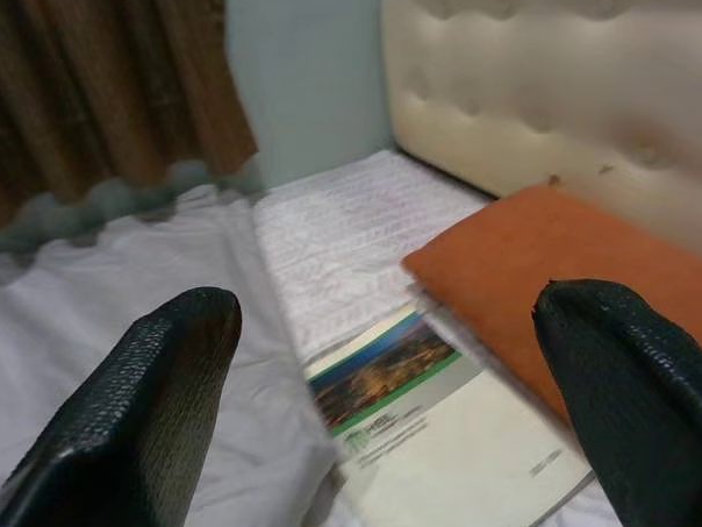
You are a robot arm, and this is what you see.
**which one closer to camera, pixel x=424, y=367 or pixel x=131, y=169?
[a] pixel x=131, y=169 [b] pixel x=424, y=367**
[b] pixel x=424, y=367

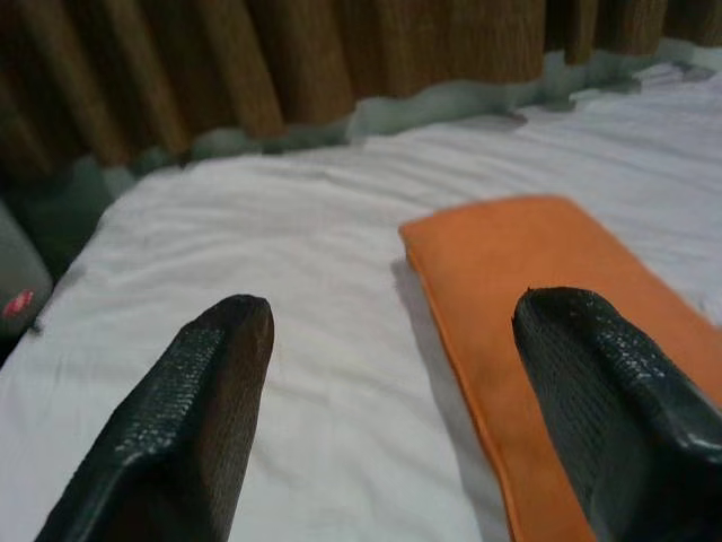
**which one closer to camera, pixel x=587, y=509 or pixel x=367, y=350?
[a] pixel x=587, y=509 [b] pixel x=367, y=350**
[a] pixel x=587, y=509

